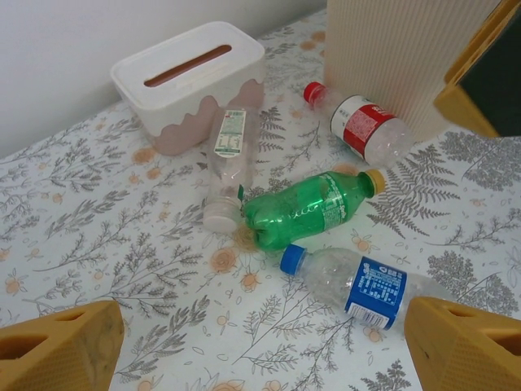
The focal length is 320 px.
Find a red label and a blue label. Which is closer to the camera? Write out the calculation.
Red label: at (368, 118), depth ~ 37.7 cm
Blue label: at (378, 285), depth ~ 28.0 cm
Depths: 28.0 < 37.7
Closer: blue label
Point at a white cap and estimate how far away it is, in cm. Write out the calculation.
Pixel: (221, 215)
Endpoints: (203, 215), (240, 215)
Apparent size = 240 - 203 = 37 px
Actual size ~ 4.0 cm
Depth = focal length * actual size / apparent size = 320 * 4.0 / 37 = 34.6 cm
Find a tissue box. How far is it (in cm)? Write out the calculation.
Pixel: (176, 81)
Endpoints: (136, 114), (260, 45)
Apparent size = sqrt((260 - 136)**2 + (114 - 45)**2) = 142 px
Actual size ~ 19.1 cm
Depth = focal length * actual size / apparent size = 320 * 19.1 / 142 = 43.0 cm
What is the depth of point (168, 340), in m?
0.32
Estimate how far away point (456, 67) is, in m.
0.19
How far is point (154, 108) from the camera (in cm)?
37.5
